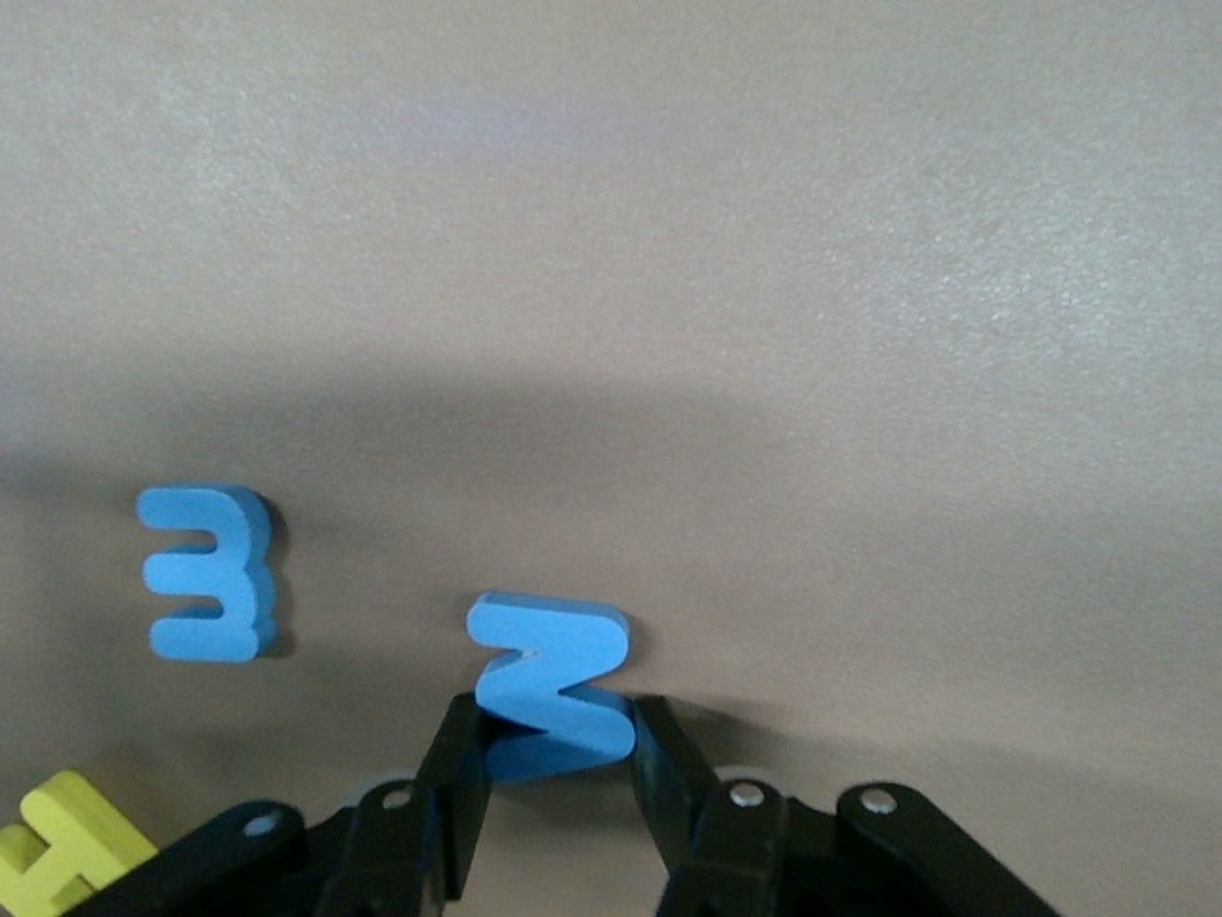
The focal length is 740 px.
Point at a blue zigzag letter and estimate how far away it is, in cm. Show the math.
Location: (566, 640)
Edge pixels: (547, 599), (556, 773)
Span in pixels = √((556 - 547)² + (773 - 599)²) = 174 px
Physical span ≈ 3.5 cm
Depth = focal length · physical span / span in pixels = 740 · 3.5 / 174 = 14.9 cm
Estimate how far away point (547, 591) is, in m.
0.151
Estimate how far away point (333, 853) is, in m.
0.109
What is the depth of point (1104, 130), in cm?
13.0
